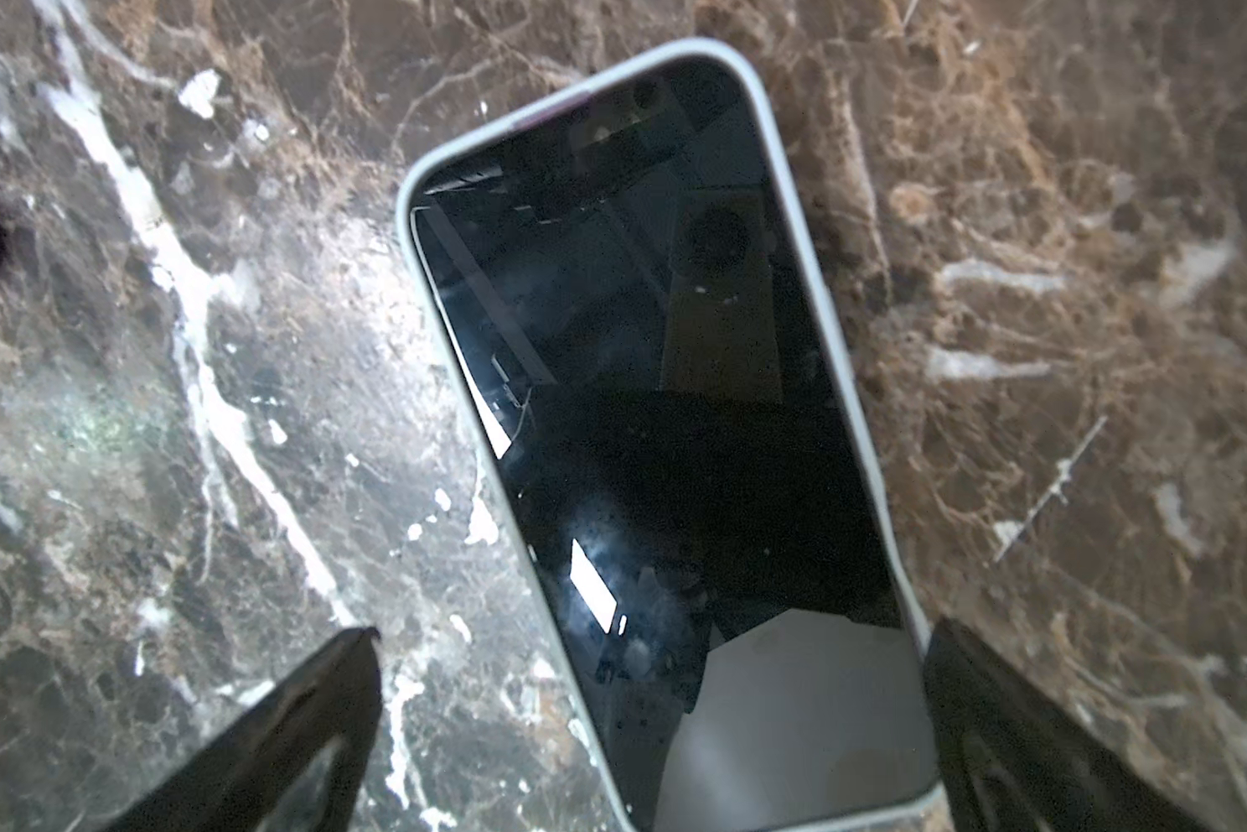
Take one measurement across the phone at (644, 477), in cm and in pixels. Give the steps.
Physical size ≈ 7.7 cm
Edges: (510, 522), (858, 406)
Size in the image = √((858 − 510)² + (522 − 406)²) = 367 px
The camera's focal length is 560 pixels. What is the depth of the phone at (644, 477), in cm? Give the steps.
Depth = focal length × physical size / size in the image = 560 × 7.7 / 367 = 11.7 cm
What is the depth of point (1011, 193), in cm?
10.7
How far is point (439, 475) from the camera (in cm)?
12.7
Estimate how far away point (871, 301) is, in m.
0.112
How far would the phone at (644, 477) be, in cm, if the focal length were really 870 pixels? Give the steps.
Depth = focal length × physical size / size in the image = 870 × 7.7 / 367 = 18.3 cm
